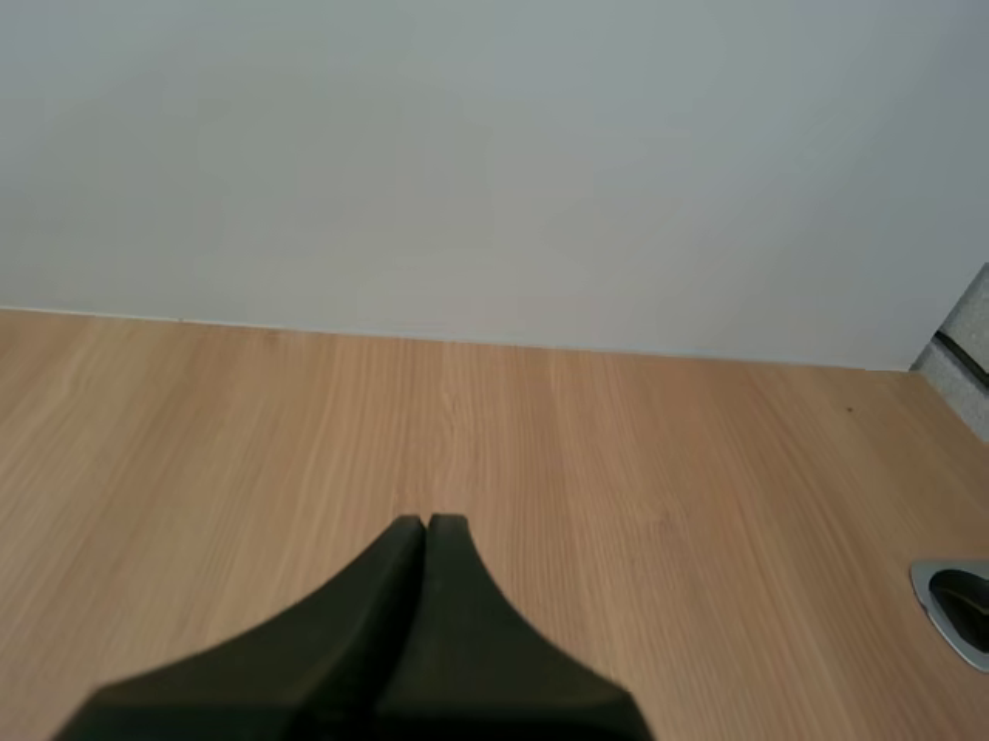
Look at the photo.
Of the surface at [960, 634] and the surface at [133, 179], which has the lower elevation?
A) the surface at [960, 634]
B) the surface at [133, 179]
A
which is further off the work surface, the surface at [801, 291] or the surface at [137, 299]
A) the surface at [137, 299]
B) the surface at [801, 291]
B
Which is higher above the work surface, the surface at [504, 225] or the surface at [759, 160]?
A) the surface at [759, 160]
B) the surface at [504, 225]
A
